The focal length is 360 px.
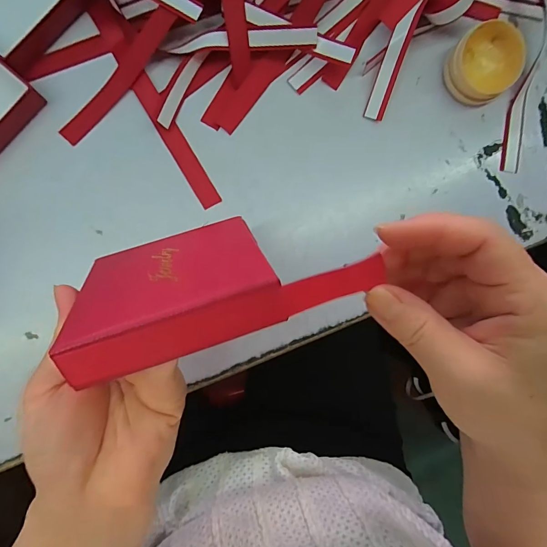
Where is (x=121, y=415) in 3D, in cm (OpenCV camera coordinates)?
(-7.2, 6.7, 16.9)

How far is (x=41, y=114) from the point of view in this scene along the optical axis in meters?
0.27

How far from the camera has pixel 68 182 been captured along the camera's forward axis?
0.886ft

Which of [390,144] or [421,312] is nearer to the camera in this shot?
[421,312]

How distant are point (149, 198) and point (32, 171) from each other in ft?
0.28

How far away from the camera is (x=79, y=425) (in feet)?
0.52

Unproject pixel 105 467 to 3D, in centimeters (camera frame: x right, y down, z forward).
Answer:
(-7.5, 8.6, 15.9)

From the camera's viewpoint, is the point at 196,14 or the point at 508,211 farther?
the point at 508,211

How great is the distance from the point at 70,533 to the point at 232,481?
15.6 centimetres

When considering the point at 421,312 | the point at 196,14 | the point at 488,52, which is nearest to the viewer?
the point at 421,312

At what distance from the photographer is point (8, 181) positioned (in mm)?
264

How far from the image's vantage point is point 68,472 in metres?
0.15

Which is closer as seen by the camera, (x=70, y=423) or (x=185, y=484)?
(x=70, y=423)

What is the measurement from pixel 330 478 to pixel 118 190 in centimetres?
27.2

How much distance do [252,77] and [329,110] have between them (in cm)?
6.6

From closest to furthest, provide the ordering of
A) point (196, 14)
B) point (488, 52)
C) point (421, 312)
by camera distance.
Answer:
point (421, 312), point (196, 14), point (488, 52)

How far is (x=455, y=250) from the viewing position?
142 mm

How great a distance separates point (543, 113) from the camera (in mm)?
307

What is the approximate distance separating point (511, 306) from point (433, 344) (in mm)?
32

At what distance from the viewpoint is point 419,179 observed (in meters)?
0.30

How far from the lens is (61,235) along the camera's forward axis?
26.9 centimetres

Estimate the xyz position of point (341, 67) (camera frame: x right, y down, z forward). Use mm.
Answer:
(55, -168, 290)

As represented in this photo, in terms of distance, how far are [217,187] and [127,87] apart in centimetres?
10.1
